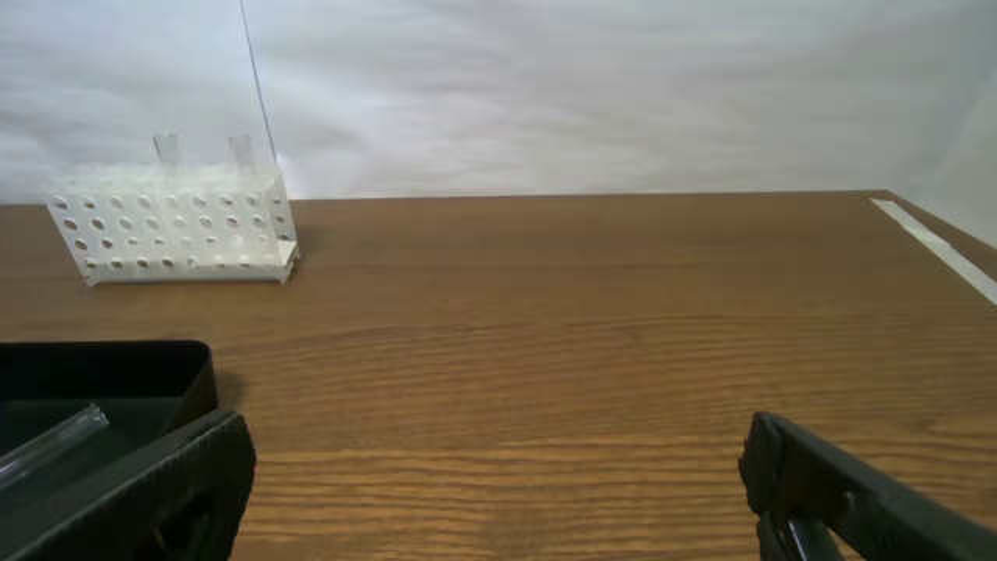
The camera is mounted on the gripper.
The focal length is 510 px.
- the tray at x=108, y=366 forward distance from tips along the tool axis: 7.2 inches
- left or right from the jaws to the tray at x=108, y=366: left
- the rack at x=173, y=231 sideways distance from gripper: 11.2 inches to the left
- the rack at x=173, y=231 offset from the gripper tips along pointing direction: 12.9 inches
